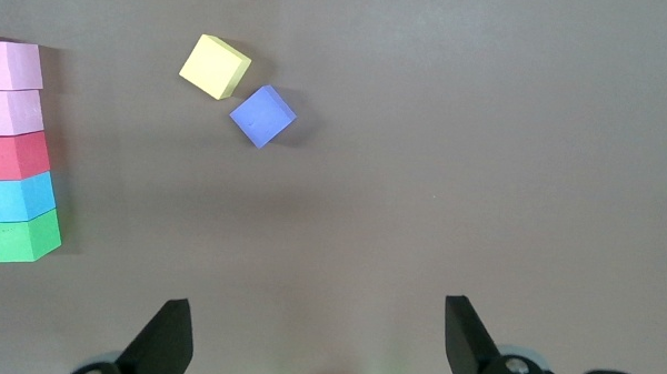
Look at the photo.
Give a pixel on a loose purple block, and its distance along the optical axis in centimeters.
(261, 117), 56.8 centimeters
